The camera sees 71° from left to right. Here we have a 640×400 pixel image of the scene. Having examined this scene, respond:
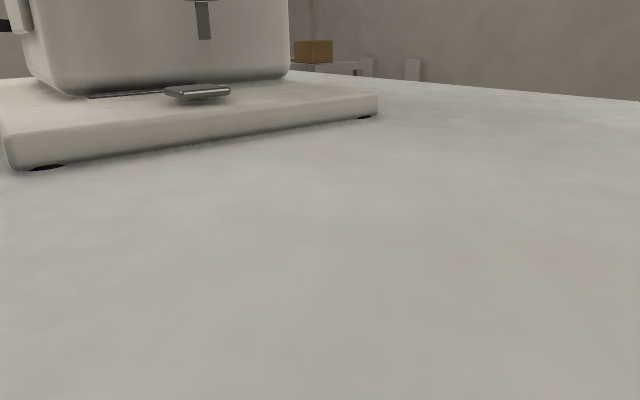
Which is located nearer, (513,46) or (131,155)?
(131,155)

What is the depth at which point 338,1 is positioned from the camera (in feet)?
16.12

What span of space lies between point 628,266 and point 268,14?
0.90 meters

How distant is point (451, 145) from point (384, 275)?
396 mm

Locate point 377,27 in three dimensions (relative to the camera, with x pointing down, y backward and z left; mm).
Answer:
(-1730, -4527, -577)

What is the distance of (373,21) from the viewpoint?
4.55 m

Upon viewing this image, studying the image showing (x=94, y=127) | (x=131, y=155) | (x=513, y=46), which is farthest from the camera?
(x=513, y=46)

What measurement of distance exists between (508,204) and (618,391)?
241 mm

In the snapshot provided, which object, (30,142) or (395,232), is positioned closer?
(395,232)

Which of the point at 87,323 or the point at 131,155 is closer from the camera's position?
the point at 87,323

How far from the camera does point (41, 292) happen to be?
29.7 centimetres

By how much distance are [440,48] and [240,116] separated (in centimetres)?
366.6

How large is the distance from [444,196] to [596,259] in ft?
0.51

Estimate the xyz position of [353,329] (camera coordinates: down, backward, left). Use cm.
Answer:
(7.2, -25.3, -1.9)

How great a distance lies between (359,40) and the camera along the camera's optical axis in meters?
4.78

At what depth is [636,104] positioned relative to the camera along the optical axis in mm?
959

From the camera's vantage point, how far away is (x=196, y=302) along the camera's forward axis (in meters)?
0.28

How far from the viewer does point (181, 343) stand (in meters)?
0.24

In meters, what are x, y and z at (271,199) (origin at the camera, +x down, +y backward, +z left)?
(-0.001, -0.455, 0.049)

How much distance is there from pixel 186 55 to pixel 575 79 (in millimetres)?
3039

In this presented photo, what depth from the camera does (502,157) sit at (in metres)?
0.58

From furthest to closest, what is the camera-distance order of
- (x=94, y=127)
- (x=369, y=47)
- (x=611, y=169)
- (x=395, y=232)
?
(x=369, y=47) → (x=94, y=127) → (x=611, y=169) → (x=395, y=232)

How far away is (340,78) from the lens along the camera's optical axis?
1652mm
